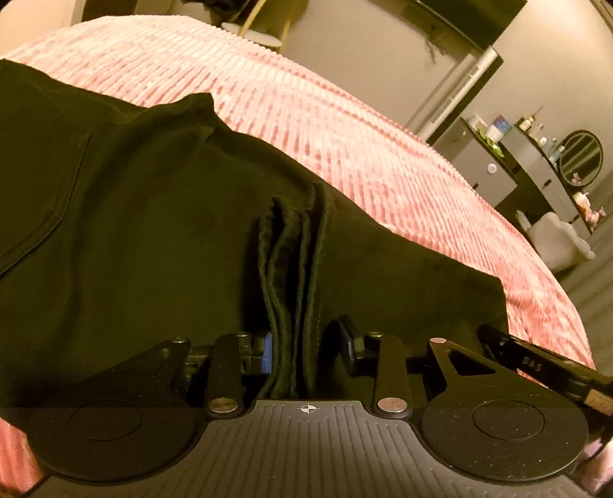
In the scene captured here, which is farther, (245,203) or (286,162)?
(286,162)

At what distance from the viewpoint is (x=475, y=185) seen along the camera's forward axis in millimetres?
1356

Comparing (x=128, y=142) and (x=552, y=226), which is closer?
(x=128, y=142)

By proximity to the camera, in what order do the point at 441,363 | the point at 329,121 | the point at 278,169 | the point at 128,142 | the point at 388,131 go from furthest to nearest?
the point at 388,131 → the point at 329,121 → the point at 278,169 → the point at 128,142 → the point at 441,363

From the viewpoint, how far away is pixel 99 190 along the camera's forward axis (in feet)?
0.419

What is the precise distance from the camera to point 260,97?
31.1cm

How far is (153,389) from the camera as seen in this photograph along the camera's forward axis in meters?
0.061

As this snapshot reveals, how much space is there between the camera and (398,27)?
4.132ft

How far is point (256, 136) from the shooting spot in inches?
10.29

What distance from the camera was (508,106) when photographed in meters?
1.263

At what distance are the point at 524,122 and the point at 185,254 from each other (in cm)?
195.1

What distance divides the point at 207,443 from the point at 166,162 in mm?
175

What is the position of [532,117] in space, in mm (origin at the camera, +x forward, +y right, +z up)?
(1224, 1405, 856)

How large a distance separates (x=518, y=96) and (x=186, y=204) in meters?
1.938

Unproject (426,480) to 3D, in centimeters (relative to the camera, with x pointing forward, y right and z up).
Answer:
(3.7, 2.2, -4.1)

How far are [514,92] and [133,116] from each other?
1.928 metres

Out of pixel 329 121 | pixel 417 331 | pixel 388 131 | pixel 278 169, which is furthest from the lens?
pixel 388 131

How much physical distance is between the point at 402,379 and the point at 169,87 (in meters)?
0.322

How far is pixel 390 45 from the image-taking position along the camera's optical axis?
135.5 centimetres

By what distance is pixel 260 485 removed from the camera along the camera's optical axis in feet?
0.125

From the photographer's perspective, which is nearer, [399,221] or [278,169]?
[278,169]

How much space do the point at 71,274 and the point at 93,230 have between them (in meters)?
0.027

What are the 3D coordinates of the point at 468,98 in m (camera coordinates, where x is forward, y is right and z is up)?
(1.206, 0.869, 0.841)
